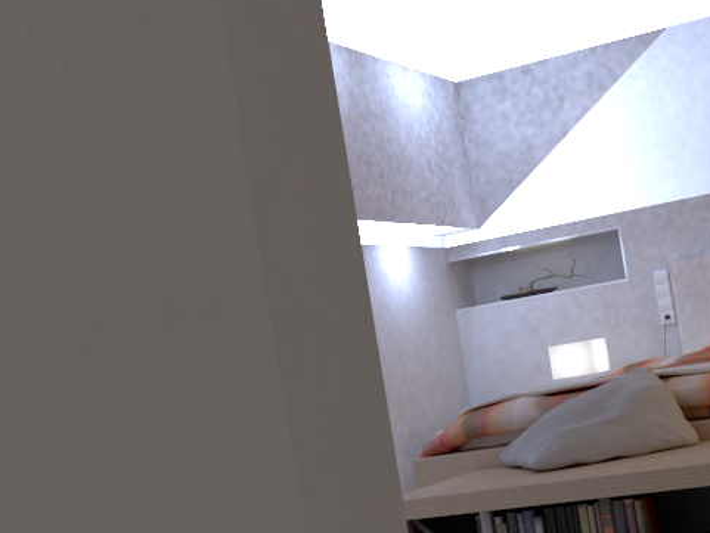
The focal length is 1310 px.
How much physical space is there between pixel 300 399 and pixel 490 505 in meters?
2.07

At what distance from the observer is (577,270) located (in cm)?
734

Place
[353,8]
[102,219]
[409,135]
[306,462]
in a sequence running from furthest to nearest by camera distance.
[409,135]
[353,8]
[102,219]
[306,462]

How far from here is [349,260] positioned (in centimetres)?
148

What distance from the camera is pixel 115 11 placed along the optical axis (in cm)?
140

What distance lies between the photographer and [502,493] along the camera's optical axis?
3293 mm

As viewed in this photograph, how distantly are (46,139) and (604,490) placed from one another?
2.07m

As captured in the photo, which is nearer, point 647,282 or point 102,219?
point 102,219

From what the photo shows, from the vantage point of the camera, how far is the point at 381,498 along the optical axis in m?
1.44

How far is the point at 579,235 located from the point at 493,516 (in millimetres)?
3803

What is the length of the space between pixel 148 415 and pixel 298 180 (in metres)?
0.29

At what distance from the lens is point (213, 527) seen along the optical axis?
4.43 feet

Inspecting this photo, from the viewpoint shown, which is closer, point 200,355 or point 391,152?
point 200,355

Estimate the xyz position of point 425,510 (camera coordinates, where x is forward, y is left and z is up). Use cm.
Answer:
(340, -18, -64)

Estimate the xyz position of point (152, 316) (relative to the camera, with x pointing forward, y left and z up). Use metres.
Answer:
(1.38, 0.21, -0.05)

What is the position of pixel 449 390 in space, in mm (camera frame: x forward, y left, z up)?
(7113, -516, -677)

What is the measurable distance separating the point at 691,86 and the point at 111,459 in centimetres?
581

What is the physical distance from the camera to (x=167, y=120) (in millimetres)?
1375

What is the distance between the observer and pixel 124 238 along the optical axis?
4.60 feet

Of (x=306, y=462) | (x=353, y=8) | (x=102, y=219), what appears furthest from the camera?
(x=353, y=8)

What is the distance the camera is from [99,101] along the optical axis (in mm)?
1415

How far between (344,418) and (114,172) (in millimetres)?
353

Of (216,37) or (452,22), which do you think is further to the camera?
(452,22)
